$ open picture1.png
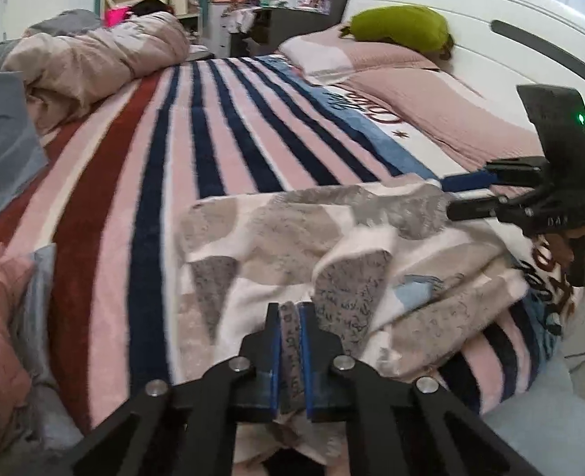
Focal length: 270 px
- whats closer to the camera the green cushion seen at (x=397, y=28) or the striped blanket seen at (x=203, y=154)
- The striped blanket.
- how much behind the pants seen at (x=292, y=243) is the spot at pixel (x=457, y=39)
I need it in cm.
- 47.9 centimetres.
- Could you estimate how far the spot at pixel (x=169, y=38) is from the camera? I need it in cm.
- 74.3 centimetres.
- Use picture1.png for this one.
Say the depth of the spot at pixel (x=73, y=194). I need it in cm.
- 26.7 centimetres.
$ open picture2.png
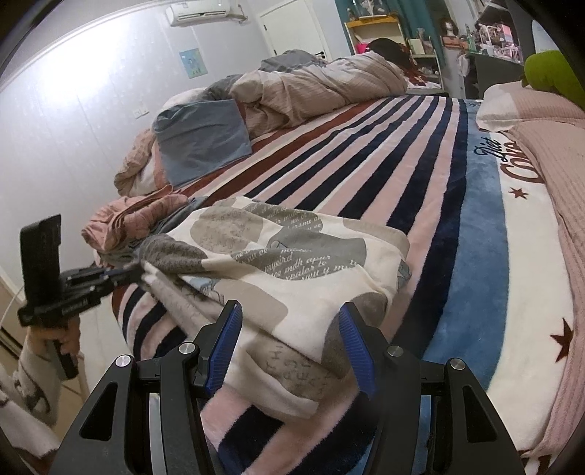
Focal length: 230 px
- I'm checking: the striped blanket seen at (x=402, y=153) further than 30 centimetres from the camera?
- Yes.
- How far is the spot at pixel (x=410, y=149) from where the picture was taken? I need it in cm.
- 38.4 centimetres.
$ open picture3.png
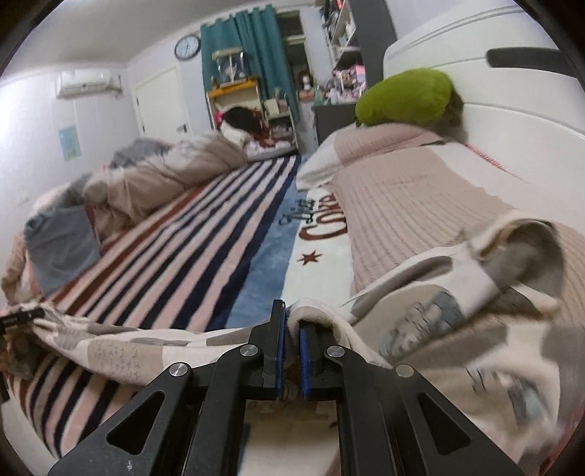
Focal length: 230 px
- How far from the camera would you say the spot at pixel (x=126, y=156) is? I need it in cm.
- 79.4 centimetres.
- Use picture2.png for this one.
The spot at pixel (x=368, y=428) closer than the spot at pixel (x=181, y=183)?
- Yes.
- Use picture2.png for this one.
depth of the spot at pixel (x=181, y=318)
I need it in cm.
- 17.1 centimetres.
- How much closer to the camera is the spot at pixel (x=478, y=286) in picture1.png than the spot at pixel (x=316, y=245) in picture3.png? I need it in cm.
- 23.8 centimetres.
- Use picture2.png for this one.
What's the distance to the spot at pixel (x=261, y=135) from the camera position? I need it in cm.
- 76.8 centimetres.
